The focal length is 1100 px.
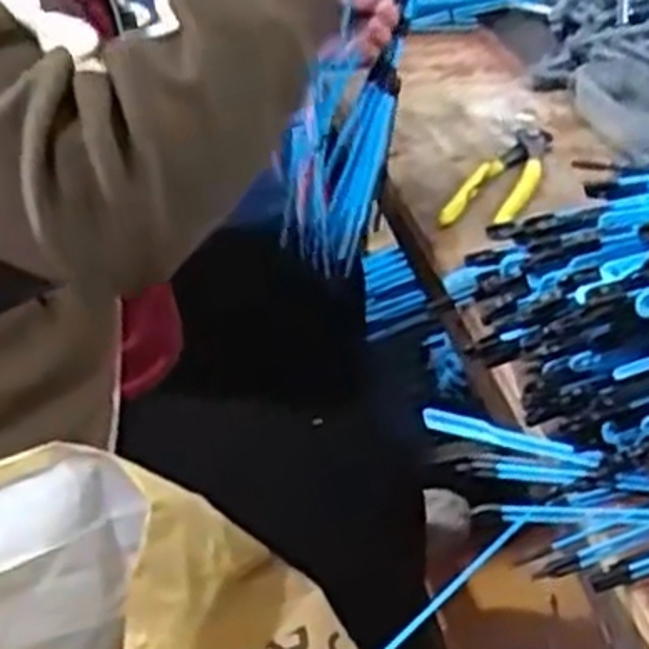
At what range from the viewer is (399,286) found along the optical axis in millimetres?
1484

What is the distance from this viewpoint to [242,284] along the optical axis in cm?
94.9

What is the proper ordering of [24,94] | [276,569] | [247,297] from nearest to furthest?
[24,94] → [276,569] → [247,297]

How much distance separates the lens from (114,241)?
23.86 inches

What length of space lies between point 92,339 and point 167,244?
20.2 centimetres

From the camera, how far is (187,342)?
939mm

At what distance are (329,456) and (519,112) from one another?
13.83 inches

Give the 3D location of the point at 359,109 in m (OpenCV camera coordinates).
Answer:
(0.030, -0.173, 0.915)

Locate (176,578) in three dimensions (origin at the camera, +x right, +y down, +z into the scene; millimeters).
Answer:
(-95, 164, 713)

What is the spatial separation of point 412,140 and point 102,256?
422 millimetres

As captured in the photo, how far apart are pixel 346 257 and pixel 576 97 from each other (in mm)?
256

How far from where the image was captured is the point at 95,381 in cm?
80.1

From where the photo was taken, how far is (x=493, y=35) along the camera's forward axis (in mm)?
1172

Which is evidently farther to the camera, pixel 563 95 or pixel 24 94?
pixel 563 95

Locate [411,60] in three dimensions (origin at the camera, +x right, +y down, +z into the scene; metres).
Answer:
(0.088, -0.260, 1.117)

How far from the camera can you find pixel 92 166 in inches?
22.93

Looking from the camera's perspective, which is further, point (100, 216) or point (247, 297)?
point (247, 297)

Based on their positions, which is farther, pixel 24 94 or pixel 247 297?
pixel 247 297

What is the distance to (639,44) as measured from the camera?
1018 millimetres

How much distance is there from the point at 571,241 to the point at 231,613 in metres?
0.404

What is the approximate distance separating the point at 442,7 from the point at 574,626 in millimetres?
830

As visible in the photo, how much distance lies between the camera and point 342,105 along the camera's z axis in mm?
923

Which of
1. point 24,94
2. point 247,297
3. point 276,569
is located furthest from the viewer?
point 247,297
